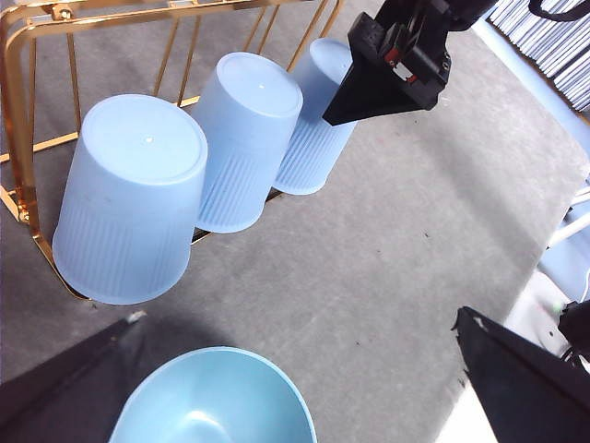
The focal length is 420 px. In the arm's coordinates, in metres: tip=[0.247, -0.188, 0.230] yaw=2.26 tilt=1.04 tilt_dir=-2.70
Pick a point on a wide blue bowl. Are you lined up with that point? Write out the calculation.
Wide blue bowl: at (212, 394)
Where the gripper would land if lowered straight down: (183, 440)
Gap right in the image: about 0.011 m
Gap up in the image: about 0.025 m
Image right, in the arm's axes = (cos(yaw), sin(yaw)) = (cos(2.26), sin(2.26)) = (-0.636, 0.772)
Image up, in the arm's axes = (-sin(yaw), cos(yaw)) = (-0.772, -0.636)
Move = gap right * image right + gap up * image up = 0.011 * (-0.636, 0.772) + 0.025 * (-0.772, -0.636) = (-0.026, -0.007) m
Target = tip + move = (0.247, -0.188) + (-0.026, -0.007) = (0.221, -0.195) m
Distance to move = sqrt((-0.026)^2 + (-0.007)^2) = 0.027 m
Lined up (within 0.02 m)? 0.027 >= 0.02, so no
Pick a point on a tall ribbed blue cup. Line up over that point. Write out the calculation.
Tall ribbed blue cup: at (316, 145)
Where the gripper would land if lowered straight down: (183, 440)
Gap right in the image: about 0.054 m
Gap up in the image: about 0.195 m
Image right, in the arm's axes = (cos(yaw), sin(yaw)) = (cos(2.26), sin(2.26)) = (-0.636, 0.772)
Image up, in the arm's axes = (-sin(yaw), cos(yaw)) = (-0.772, -0.636)
Move = gap right * image right + gap up * image up = 0.054 * (-0.636, 0.772) + 0.195 * (-0.772, -0.636) = (-0.185, -0.082) m
Target = tip + move = (0.247, -0.188) + (-0.185, -0.082) = (0.062, -0.270) m
Distance to move = sqrt((-0.185)^2 + (-0.082)^2) = 0.202 m
Lined up already (within 0.02 m)? 0.202 >= 0.02, so no
